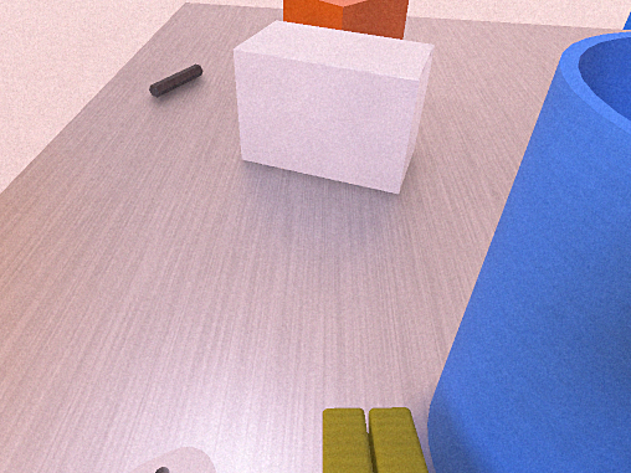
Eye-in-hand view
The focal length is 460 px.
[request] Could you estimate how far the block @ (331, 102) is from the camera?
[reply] 22.1 cm.
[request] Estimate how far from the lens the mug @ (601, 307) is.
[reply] 6.7 cm.
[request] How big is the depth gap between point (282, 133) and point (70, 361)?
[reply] 8.2 cm.
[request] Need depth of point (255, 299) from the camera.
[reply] 18.2 cm.
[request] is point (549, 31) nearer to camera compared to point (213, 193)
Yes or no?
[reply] No.
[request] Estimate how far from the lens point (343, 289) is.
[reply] 18.8 cm.
